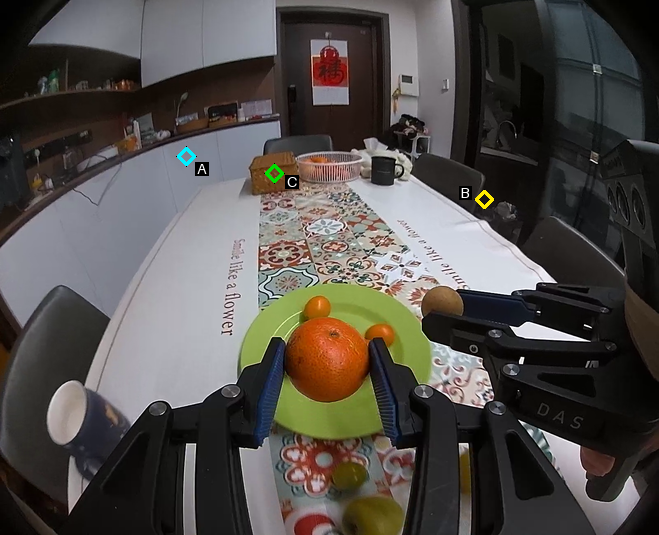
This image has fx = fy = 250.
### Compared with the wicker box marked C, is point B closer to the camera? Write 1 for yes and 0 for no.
0

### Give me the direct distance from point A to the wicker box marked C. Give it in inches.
Approx. 49.2 inches

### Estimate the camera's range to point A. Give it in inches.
Approx. 57.8 inches

